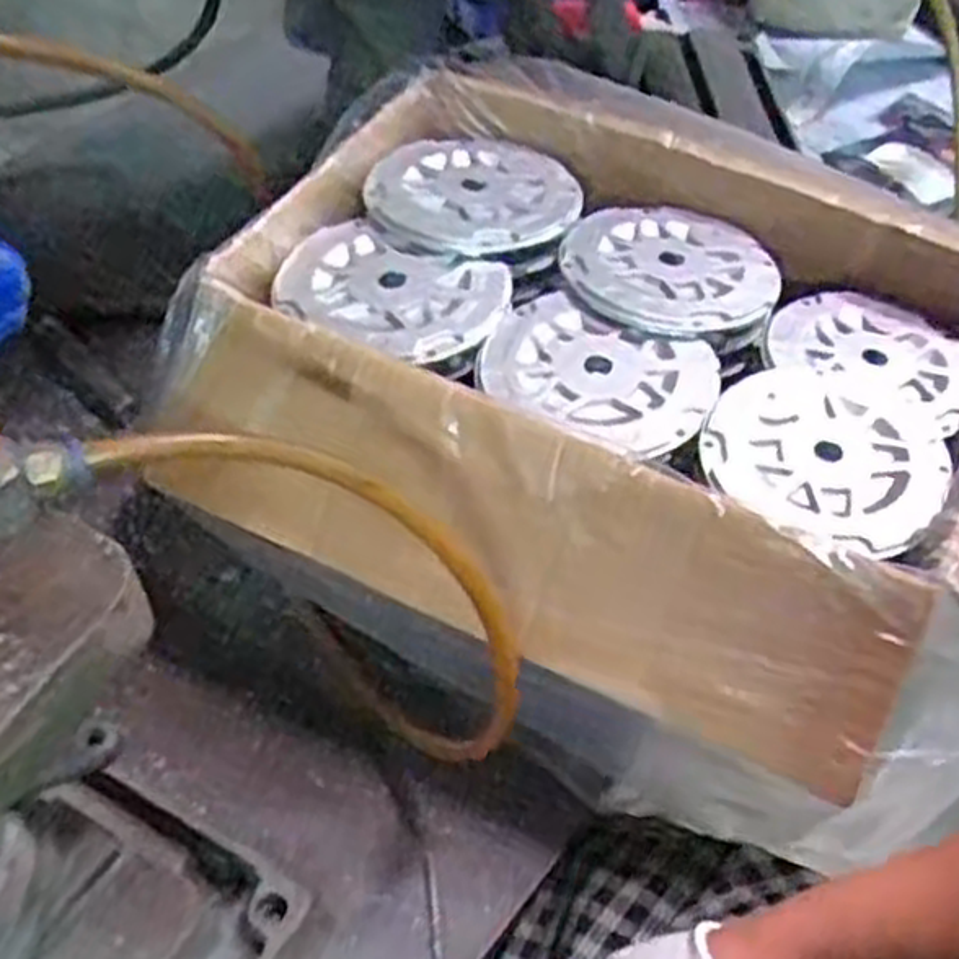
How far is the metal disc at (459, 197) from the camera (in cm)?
75.5
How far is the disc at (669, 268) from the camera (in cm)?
72.9
